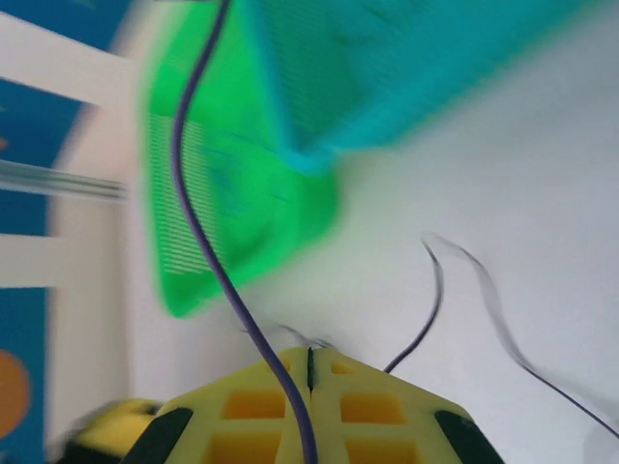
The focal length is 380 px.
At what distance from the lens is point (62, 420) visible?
2.248 ft

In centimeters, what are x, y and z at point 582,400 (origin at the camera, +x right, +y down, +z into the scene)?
(16.6, 10.2, 22.7)

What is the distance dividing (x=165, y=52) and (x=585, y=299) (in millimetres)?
541

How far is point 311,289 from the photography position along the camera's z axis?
404 mm

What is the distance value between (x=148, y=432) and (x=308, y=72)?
0.335 meters

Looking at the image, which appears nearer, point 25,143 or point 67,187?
point 25,143

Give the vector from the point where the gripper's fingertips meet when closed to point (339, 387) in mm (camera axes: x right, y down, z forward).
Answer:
(5, -4, -22)

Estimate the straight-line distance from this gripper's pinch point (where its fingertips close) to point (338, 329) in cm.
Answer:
28.6

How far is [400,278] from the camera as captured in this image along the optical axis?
32.6 cm

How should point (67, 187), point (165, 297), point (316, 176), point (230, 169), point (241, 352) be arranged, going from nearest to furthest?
point (316, 176)
point (165, 297)
point (241, 352)
point (230, 169)
point (67, 187)

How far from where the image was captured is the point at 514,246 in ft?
0.863

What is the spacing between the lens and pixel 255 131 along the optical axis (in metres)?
0.499

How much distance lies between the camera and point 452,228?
29.7cm

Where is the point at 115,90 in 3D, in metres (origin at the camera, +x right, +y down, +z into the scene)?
(-0.321, -0.237, 0.631)

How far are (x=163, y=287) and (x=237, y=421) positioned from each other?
418 millimetres

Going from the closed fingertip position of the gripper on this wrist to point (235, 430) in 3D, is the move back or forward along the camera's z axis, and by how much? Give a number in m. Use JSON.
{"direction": "back", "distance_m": 0.035}

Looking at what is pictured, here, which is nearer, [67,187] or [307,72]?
[307,72]

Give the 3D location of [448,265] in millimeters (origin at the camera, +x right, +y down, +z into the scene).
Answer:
(110, 26, 297)

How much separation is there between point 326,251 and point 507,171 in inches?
7.30

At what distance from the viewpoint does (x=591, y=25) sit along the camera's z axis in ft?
0.792

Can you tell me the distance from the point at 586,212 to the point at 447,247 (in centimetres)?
9.4

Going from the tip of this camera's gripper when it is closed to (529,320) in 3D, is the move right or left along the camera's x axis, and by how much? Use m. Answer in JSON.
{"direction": "right", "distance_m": 0.147}

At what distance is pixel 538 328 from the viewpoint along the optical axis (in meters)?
0.248

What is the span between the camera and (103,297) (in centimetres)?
81.3

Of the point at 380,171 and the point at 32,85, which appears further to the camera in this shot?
the point at 32,85

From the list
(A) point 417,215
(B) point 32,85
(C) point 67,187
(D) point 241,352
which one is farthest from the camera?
(C) point 67,187

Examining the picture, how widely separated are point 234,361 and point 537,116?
0.426 m
